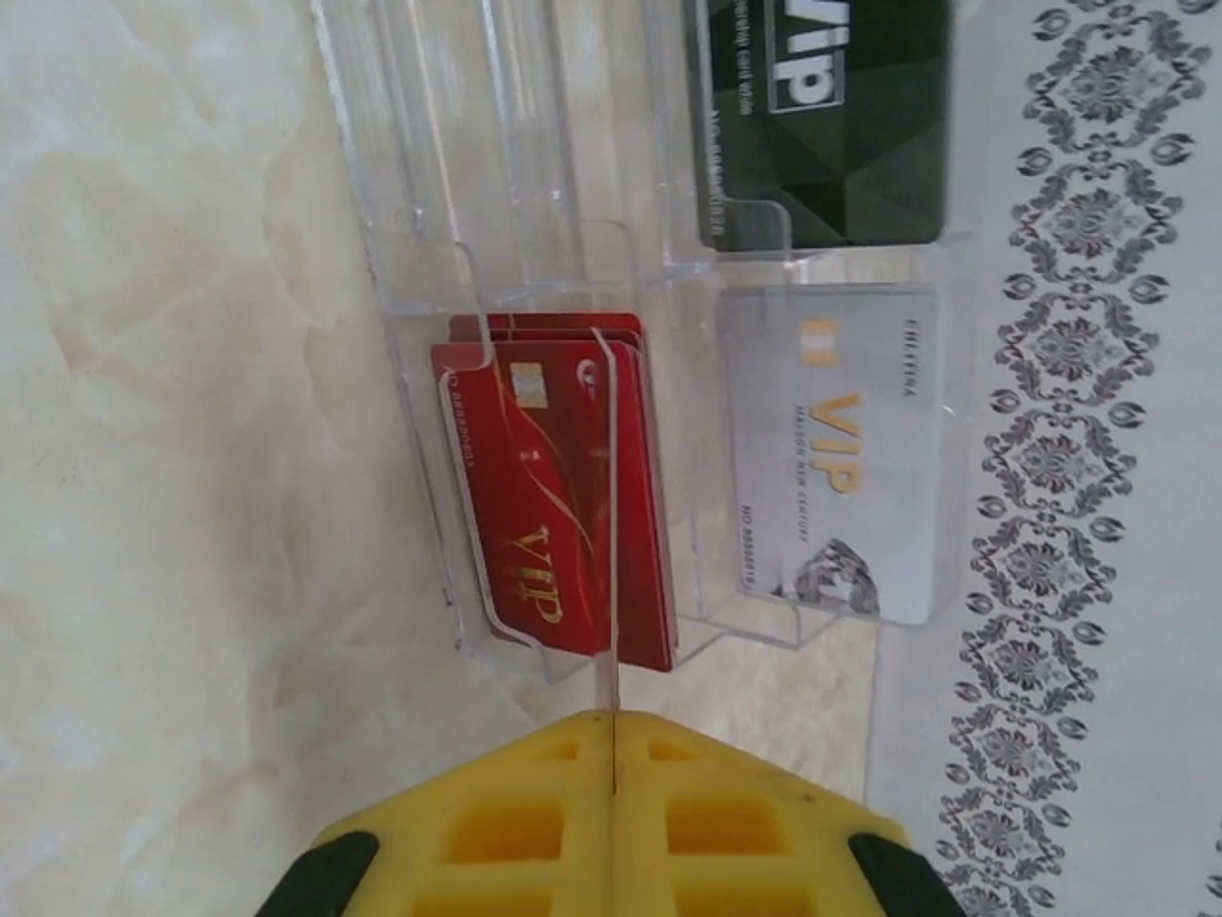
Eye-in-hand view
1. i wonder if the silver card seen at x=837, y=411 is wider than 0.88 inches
Yep.
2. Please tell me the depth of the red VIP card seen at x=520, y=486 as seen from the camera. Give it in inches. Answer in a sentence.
That's 7.1 inches.
